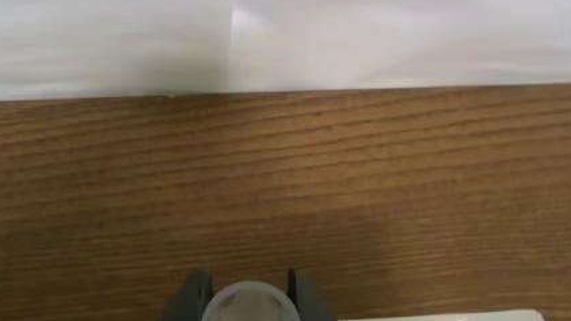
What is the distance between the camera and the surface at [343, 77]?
263 mm
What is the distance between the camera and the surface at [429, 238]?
228 mm
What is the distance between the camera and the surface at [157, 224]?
211 mm
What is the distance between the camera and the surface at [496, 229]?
236 mm
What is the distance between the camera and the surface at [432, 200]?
240 mm
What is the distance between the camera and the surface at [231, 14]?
210 mm
